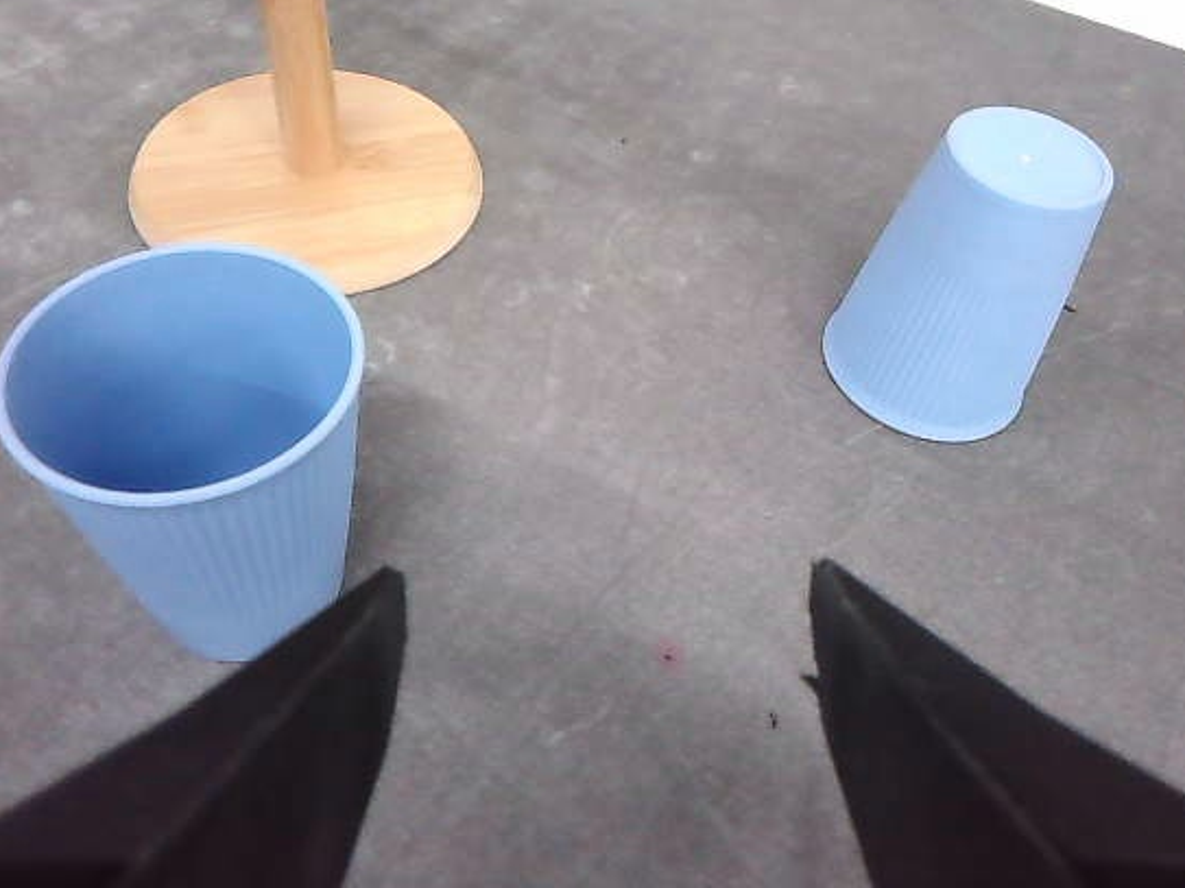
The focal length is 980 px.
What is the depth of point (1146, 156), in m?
0.537
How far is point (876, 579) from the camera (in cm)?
34.3
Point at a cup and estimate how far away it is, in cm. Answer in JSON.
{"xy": [175, 391], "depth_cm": 29.0}
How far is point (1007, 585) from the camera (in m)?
0.348
